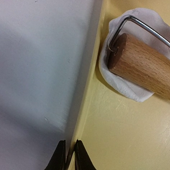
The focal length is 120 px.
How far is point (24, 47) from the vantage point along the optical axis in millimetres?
88

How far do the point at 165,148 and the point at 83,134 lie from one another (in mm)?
120

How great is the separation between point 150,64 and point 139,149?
0.313 feet

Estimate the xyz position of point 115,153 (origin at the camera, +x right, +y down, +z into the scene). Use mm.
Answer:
(33, 69, 110)

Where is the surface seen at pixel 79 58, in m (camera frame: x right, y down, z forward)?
(-0.004, -0.021, 0.096)

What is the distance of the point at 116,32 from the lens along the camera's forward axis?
3.31 inches

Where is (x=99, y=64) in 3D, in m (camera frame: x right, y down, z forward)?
(0.011, -0.016, 0.094)

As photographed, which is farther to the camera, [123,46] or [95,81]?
[95,81]

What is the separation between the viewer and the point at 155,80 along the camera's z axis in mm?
82

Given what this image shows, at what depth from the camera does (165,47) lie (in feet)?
0.31

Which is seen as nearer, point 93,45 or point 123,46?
point 123,46

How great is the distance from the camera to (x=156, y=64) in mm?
78

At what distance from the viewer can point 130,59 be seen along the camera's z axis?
77 mm

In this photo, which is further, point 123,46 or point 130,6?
point 130,6

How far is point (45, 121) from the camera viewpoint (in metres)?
0.09

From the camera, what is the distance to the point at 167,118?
0.12m

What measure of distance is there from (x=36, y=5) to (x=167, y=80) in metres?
0.13

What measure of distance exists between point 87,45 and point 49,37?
0.106 ft

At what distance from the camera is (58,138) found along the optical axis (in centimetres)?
9.7

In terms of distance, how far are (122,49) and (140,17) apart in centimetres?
4.3
